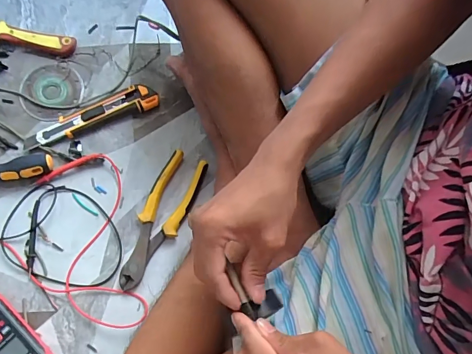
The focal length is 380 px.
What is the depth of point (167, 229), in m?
0.496
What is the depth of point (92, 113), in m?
0.529
